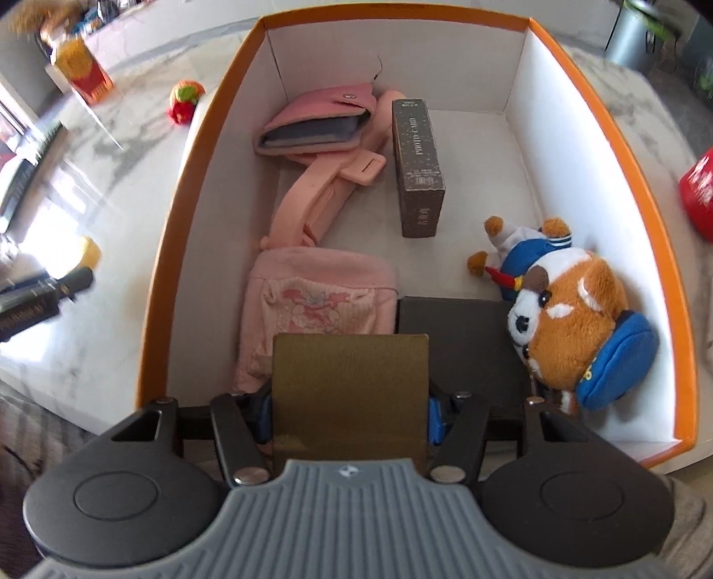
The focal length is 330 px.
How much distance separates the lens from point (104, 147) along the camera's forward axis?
0.319 m

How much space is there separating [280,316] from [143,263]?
0.523ft

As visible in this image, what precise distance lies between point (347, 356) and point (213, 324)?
0.273 ft

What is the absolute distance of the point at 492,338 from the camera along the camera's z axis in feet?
0.537

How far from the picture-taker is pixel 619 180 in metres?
0.116

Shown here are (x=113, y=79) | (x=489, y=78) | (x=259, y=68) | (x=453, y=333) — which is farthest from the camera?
(x=113, y=79)

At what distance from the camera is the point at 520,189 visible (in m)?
0.229

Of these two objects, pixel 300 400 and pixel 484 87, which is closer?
pixel 300 400

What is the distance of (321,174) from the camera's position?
0.654 ft

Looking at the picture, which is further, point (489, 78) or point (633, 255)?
point (489, 78)

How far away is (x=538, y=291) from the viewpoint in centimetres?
13.2

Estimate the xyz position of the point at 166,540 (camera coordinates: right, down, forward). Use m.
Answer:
(-0.028, 0.037, 0.035)

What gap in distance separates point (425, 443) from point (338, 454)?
0.029 m

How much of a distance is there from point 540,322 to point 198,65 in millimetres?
510

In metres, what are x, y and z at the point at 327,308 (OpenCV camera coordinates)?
(-0.012, 0.004, 0.175)

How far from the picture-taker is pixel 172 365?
125 mm

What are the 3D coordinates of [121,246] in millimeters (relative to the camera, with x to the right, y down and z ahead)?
(-214, -51, 256)

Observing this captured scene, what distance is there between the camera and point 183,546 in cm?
3.5

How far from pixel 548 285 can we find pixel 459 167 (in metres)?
0.150

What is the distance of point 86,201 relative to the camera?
28.8cm

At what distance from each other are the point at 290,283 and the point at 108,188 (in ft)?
0.940

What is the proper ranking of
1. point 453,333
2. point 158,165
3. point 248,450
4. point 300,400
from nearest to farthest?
point 248,450 < point 300,400 < point 453,333 < point 158,165

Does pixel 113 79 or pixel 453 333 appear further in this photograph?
pixel 113 79
